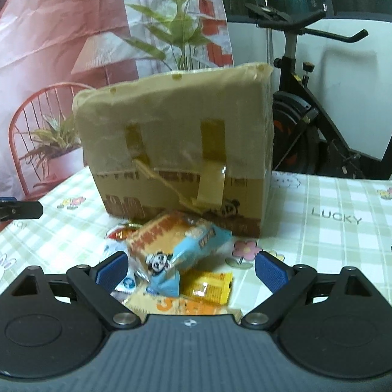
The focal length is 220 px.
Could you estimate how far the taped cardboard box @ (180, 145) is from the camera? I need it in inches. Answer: 10.7 in
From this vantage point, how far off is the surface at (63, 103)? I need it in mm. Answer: 608 mm
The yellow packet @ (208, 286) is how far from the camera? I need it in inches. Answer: 9.6 in
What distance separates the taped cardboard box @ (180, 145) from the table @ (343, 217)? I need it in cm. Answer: 28.2 cm
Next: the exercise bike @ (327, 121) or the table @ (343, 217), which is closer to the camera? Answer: the table
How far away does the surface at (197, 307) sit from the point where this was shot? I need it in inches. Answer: 8.1 in
